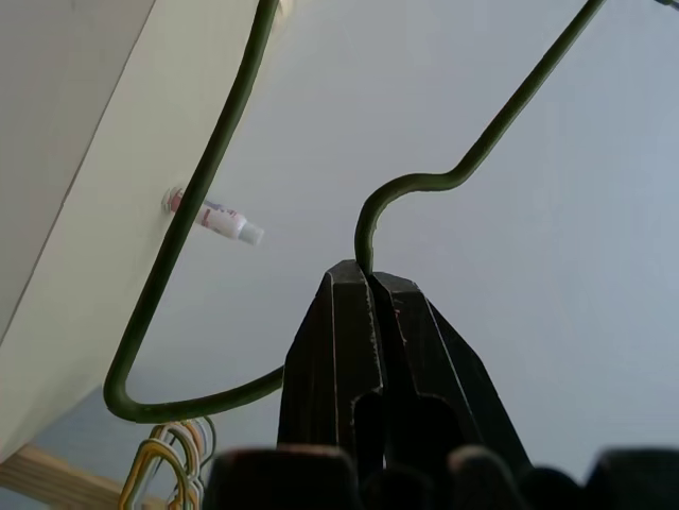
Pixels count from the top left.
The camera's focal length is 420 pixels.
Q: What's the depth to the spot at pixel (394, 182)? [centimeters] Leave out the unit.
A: 10.1
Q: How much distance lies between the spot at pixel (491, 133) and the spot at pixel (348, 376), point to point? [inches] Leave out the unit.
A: 3.2
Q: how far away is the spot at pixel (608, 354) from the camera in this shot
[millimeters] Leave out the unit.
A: 661
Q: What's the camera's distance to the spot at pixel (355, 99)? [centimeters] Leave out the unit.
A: 61.9
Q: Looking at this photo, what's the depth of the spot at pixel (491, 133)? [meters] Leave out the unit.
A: 0.112
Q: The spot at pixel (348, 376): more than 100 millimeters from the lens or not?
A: No
